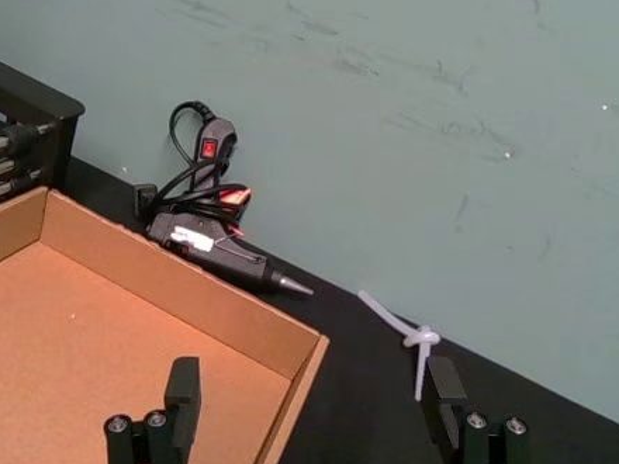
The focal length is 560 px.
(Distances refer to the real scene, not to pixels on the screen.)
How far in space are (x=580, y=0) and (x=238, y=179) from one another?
0.255 m

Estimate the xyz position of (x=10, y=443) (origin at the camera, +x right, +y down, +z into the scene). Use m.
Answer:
(-0.131, 0.093, 0.242)

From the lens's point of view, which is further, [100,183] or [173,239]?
[100,183]

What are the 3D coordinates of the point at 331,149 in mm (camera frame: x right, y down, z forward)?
(15, -59, 395)

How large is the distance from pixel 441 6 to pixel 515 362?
0.861 feet

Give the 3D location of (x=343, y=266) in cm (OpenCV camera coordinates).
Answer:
(2.6, 2.6, 43.1)

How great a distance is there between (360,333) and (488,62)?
0.203 metres

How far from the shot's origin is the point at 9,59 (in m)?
0.446

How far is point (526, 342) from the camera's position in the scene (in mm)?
413

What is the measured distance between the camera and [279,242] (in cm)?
43.9

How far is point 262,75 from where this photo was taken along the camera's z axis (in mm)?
387

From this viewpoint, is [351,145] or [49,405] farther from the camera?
[351,145]

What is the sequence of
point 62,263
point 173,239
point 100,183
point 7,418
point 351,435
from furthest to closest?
1. point 100,183
2. point 173,239
3. point 62,263
4. point 351,435
5. point 7,418

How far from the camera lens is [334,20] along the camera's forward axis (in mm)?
359

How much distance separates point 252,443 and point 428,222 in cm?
19.4

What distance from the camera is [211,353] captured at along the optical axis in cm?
33.3

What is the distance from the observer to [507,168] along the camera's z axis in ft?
1.202

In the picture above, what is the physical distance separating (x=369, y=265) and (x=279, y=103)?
13.8 cm

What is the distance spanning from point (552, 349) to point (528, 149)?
15.2 centimetres

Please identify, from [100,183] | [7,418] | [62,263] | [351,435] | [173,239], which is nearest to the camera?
[7,418]

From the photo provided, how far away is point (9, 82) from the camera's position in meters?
0.337

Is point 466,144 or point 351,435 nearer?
point 351,435

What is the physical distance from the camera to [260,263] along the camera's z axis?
386 mm
